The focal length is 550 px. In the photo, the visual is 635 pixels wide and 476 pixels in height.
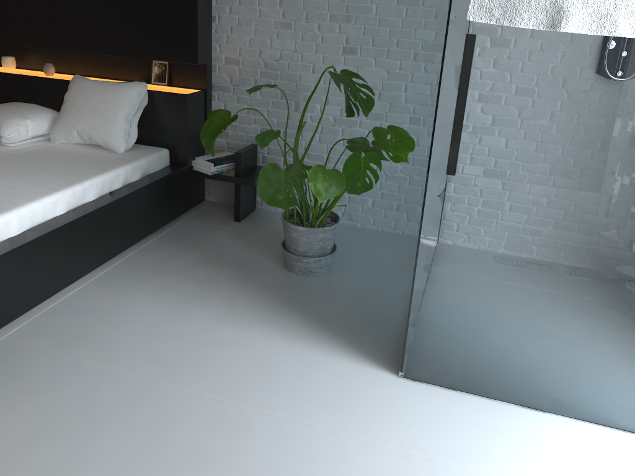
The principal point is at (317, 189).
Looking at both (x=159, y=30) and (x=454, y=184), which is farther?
(x=159, y=30)

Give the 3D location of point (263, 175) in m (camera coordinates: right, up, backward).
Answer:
(-0.24, 0.06, -2.45)

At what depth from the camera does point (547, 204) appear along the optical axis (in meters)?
1.74

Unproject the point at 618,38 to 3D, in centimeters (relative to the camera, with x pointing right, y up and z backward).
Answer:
(85, 42, -155)

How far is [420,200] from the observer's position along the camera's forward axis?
3.32 meters

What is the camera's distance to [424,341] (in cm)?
201

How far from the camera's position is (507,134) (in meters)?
1.71

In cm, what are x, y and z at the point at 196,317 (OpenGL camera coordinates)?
(-53, -56, -239)

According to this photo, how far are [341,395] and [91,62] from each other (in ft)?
9.19

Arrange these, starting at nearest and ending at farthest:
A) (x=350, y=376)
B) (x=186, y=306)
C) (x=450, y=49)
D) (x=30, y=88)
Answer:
(x=450, y=49), (x=350, y=376), (x=186, y=306), (x=30, y=88)

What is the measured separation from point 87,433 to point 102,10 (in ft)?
8.43

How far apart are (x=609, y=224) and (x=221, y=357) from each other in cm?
146

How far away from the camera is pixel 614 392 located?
6.08 ft

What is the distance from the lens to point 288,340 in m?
2.27

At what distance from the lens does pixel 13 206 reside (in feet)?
7.58

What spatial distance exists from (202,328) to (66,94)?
1824mm

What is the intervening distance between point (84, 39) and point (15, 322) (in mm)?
1944

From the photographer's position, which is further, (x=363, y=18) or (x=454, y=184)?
(x=363, y=18)

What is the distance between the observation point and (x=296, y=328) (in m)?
2.35

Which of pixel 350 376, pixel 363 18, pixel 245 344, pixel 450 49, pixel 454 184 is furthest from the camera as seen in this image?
pixel 363 18

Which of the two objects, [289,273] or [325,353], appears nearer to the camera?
[325,353]

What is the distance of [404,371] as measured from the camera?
2069mm

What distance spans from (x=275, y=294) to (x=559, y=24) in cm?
169
